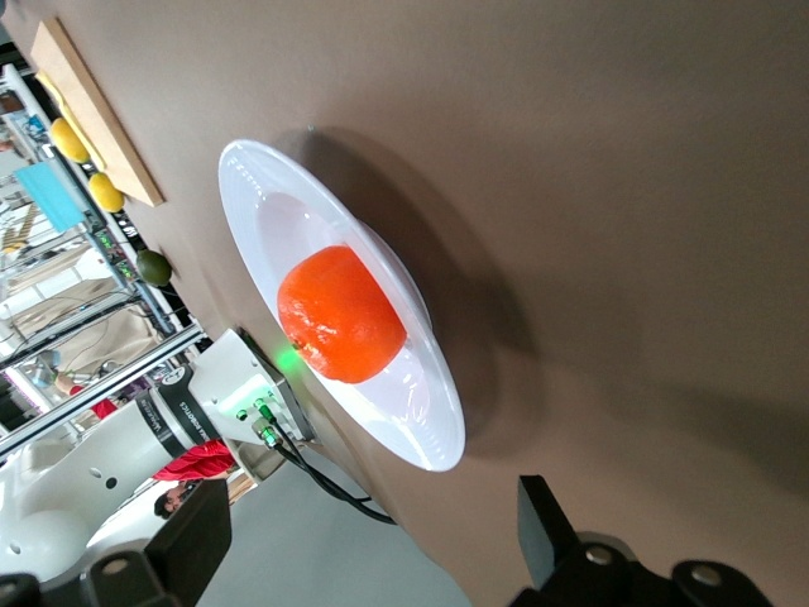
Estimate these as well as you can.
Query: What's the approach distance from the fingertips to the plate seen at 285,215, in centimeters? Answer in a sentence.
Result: In the gripper's forward direction, the gap from the tips to the plate seen at 285,215 measures 14.5 centimeters.
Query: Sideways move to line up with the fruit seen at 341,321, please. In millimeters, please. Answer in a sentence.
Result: Lining my fingers up with the fruit seen at 341,321 takes a sideways move of 21 millimeters left.
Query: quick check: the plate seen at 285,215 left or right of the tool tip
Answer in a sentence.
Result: To line up with the plate seen at 285,215, the gripper must shift left.
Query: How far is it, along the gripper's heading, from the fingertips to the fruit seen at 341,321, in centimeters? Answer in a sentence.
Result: The fingertips would come level with the fruit seen at 341,321 after a forward move of 8.2 centimeters.
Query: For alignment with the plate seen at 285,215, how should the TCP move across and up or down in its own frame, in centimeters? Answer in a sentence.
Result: The in-plane displacement from the gripper axis to the plate seen at 285,215 amounts to 6.2 centimeters left and 9.8 centimeters up.
